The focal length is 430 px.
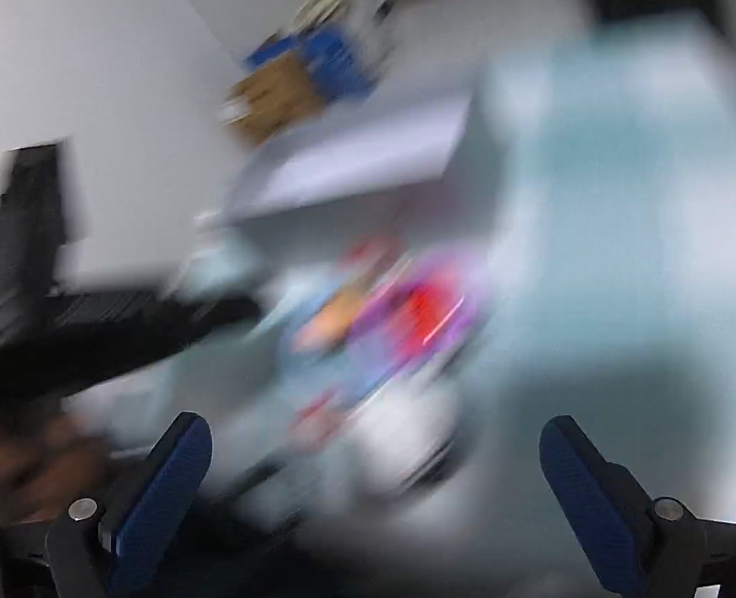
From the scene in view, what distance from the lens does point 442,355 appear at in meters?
0.182

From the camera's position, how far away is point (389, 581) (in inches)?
5.65

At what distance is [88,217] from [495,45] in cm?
137.6

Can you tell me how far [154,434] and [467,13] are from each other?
1973mm

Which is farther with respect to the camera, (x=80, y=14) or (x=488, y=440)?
(x=80, y=14)

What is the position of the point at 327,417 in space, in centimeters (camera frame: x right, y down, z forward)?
(-2.0, 6.0, 20.9)

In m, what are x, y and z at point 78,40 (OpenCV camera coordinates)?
(-0.793, -0.701, 0.796)

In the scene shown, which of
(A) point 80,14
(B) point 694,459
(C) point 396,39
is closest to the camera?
(B) point 694,459

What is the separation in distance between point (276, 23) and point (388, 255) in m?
1.625

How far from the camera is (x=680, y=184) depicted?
171 mm

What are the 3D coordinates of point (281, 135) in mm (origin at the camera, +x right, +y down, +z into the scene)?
(-69, -130, 317)

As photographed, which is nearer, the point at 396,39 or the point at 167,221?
the point at 167,221

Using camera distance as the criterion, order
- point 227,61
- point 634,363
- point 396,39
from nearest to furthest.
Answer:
point 634,363 < point 227,61 < point 396,39

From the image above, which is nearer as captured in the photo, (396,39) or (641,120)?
(641,120)

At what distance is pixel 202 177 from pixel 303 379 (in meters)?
1.137

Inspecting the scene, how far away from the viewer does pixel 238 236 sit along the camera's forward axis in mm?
283

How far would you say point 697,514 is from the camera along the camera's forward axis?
9.8cm

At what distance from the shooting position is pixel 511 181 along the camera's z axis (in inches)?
9.45

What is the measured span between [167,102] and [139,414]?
1.100 meters

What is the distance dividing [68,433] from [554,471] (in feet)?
0.621

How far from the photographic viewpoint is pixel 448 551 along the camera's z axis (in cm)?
14.0

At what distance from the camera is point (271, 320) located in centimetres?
28.1

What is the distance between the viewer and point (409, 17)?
1.888 meters
